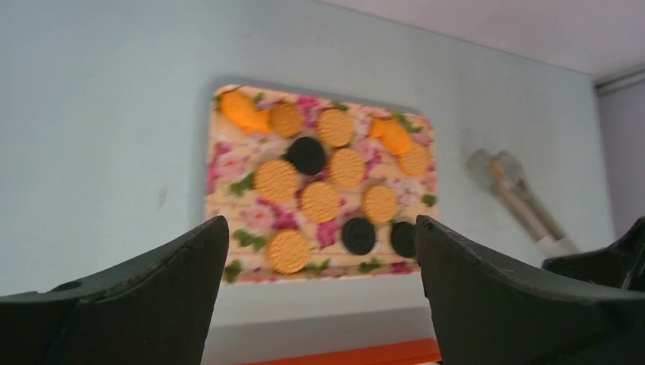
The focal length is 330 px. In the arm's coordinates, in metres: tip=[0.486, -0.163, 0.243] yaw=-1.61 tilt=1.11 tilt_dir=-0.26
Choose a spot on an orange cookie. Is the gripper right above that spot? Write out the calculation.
Orange cookie: pixel (287, 250)
Going straight down, the gripper lands at: (240, 235)
Gap right in the picture ~ 0.050 m
Gap up in the picture ~ -0.016 m
Picture right, in the arm's axes = (cos(yaw), sin(yaw)) = (cos(-1.61), sin(-1.61)) = (-0.039, -0.999)
Picture up, in the arm's axes = (-sin(yaw), cos(yaw)) = (0.999, -0.039)
Move = gap right * picture right + gap up * picture up = 0.050 * (-0.039, -0.999) + (-0.016) * (0.999, -0.039) = (-0.018, -0.049) m
Target = tip + move = (0.486, -0.163) + (-0.018, -0.049) = (0.468, -0.212) m
Distance to move = sqrt((-0.018)**2 + (-0.049)**2) = 0.052 m
Lined up (within 0.02 m)? 0.052 >= 0.02, so no
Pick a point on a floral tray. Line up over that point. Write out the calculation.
Floral tray: pixel (258, 217)
Going straight down, the gripper lands at: (240, 235)
Gap right in the picture ~ 0.018 m
Gap up in the picture ~ 0.020 m
Picture right, in the arm's axes = (cos(yaw), sin(yaw)) = (cos(-1.61), sin(-1.61)) = (-0.039, -0.999)
Picture up, in the arm's axes = (-sin(yaw), cos(yaw)) = (0.999, -0.039)
Move = gap right * picture right + gap up * picture up = 0.018 * (-0.039, -0.999) + 0.020 * (0.999, -0.039) = (0.019, -0.019) m
Target = tip + move = (0.486, -0.163) + (0.019, -0.019) = (0.505, -0.182) m
Distance to move = sqrt(0.019**2 + (-0.019)**2) = 0.027 m
Lined up before the move (within 0.02 m)? 0.027 >= 0.02, so no
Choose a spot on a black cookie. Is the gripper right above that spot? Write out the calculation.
Black cookie: pixel (359, 233)
Going straight down, the gripper lands at: (240, 235)
Gap right in the picture ~ 0.138 m
Gap up in the picture ~ 0.002 m
Picture right, in the arm's axes = (cos(yaw), sin(yaw)) = (cos(-1.61), sin(-1.61)) = (-0.039, -0.999)
Picture up, in the arm's axes = (-sin(yaw), cos(yaw)) = (0.999, -0.039)
Move = gap right * picture right + gap up * picture up = 0.138 * (-0.039, -0.999) + 0.002 * (0.999, -0.039) = (-0.003, -0.138) m
Target = tip + move = (0.486, -0.163) + (-0.003, -0.138) = (0.483, -0.301) m
Distance to move = sqrt((-0.003)**2 + (-0.138)**2) = 0.138 m
Lined up (within 0.02 m)? 0.138 >= 0.02, so no
